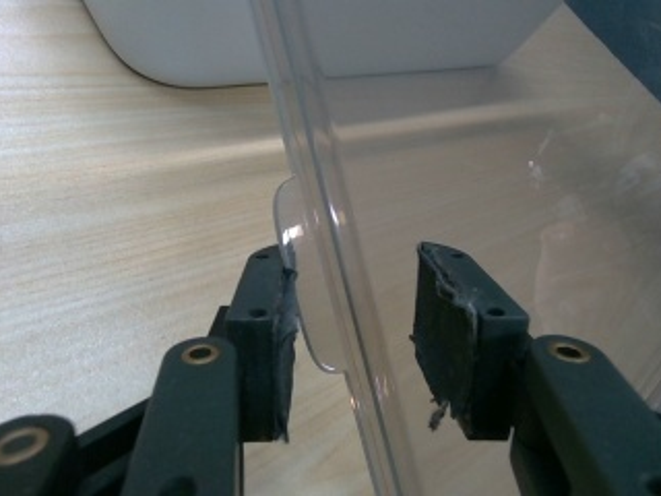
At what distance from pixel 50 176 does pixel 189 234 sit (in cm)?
4.7

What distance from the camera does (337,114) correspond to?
0.175 metres

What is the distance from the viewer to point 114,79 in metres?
0.175

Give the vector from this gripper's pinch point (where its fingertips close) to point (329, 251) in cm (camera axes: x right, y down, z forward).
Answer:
(-0.7, -0.7, 1.3)

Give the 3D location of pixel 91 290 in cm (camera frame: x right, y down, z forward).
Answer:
(-7.0, 1.2, 13.0)

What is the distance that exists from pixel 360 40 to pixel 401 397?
0.499ft

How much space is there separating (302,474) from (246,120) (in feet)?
0.466

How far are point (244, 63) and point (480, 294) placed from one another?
0.154 m

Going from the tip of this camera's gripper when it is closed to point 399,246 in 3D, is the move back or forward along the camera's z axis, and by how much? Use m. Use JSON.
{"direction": "forward", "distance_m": 0.051}

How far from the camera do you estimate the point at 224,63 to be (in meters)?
0.185

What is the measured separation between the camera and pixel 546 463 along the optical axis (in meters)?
0.066

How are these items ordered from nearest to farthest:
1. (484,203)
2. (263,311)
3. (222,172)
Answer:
(263,311)
(222,172)
(484,203)

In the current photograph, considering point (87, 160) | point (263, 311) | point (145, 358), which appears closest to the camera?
point (263, 311)

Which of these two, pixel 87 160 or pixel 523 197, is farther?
pixel 523 197

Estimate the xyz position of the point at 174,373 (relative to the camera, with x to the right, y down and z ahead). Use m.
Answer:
(-0.023, 0.018, 0.064)

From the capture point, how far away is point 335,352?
0.113 m

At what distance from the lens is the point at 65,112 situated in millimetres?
157

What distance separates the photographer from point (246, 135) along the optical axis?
0.629 feet

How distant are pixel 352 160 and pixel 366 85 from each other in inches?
1.61

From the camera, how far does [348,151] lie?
0.560 ft

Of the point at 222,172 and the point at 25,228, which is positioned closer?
the point at 25,228

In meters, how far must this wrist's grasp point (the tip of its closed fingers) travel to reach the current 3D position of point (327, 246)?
0.018

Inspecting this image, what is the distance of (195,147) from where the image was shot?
176mm

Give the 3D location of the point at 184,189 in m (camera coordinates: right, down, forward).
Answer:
(-0.053, -0.022, 0.163)

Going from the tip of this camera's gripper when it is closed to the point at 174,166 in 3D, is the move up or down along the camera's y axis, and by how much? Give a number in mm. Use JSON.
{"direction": "up", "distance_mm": 38}

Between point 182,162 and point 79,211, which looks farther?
point 182,162

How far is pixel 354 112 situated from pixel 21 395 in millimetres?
144
